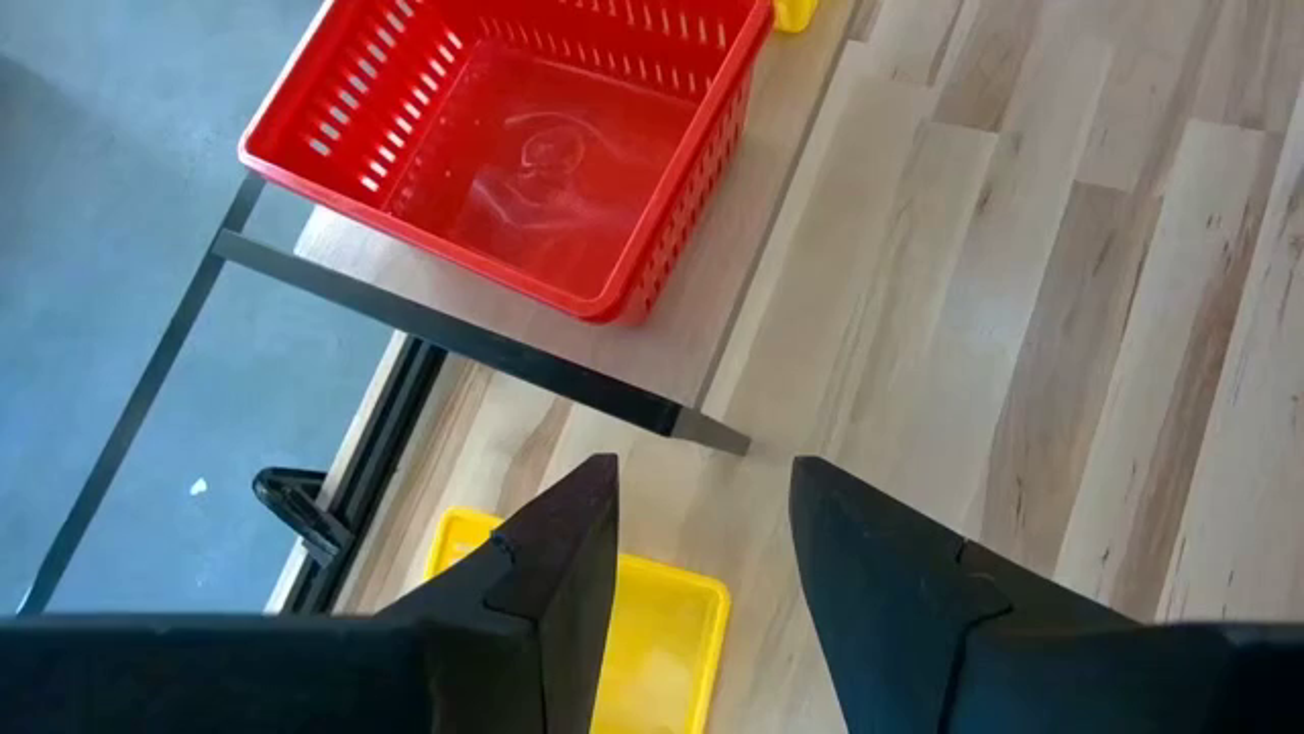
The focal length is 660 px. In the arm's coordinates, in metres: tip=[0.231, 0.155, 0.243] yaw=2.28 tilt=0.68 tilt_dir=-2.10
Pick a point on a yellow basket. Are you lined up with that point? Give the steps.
Yellow basket: pixel (673, 602)
Where the gripper would land if lowered vertically: (801, 544)
Gap right in the picture ~ -0.071 m
Gap up in the picture ~ -0.030 m
Picture right, in the arm's axes = (cos(yaw), sin(yaw)) = (cos(2.28), sin(2.28)) = (-0.651, 0.759)
Picture up, in the arm's axes = (-sin(yaw), cos(yaw)) = (-0.759, -0.651)
Move = gap right * picture right + gap up * picture up = -0.071 * (-0.651, 0.759) + (-0.030) * (-0.759, -0.651) = (0.069, -0.034) m
Target = tip + move = (0.231, 0.155) + (0.069, -0.034) = (0.300, 0.121) m
Length of the move = sqrt(0.069**2 + (-0.034)**2) = 0.077 m
Lined up (within 0.02 m)? 0.077 >= 0.02, so no
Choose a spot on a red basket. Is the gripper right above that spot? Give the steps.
Red basket: pixel (514, 129)
Where the gripper would land if lowered vertically: (801, 544)
Gap right in the picture ~ -0.099 m
Gap up in the picture ~ 0.163 m
Picture right, in the arm's axes = (cos(yaw), sin(yaw)) = (cos(2.28), sin(2.28)) = (-0.651, 0.759)
Picture up, in the arm's axes = (-sin(yaw), cos(yaw)) = (-0.759, -0.651)
Move = gap right * picture right + gap up * picture up = -0.099 * (-0.651, 0.759) + 0.163 * (-0.759, -0.651) = (-0.059, -0.181) m
Target = tip + move = (0.231, 0.155) + (-0.059, -0.181) = (0.172, -0.026) m
Length of the move = sqrt((-0.059)**2 + (-0.181)**2) = 0.190 m
Lined up (within 0.02 m)? 0.190 >= 0.02, so no
